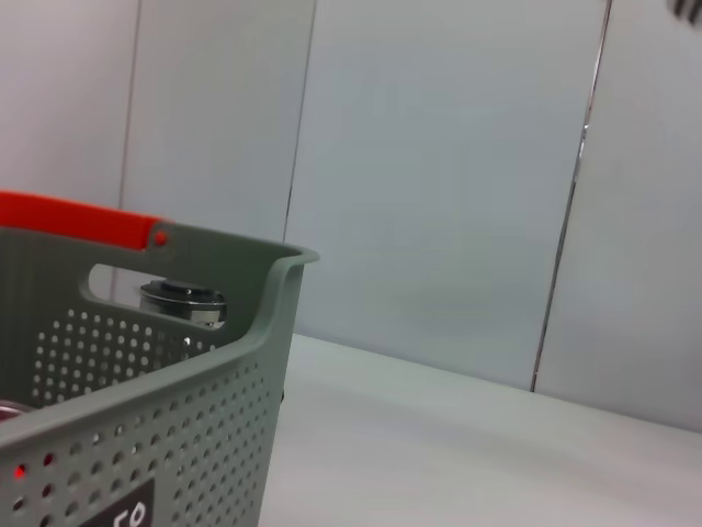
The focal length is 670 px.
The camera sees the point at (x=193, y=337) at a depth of 42.8 centimeters.
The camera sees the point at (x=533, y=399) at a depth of 83.4 centimeters.
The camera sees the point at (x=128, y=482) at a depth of 24.1 centimeters.
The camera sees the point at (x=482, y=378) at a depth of 89.4 centimeters.
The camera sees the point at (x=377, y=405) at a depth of 72.1 centimeters.
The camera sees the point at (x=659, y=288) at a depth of 80.7 centimeters.
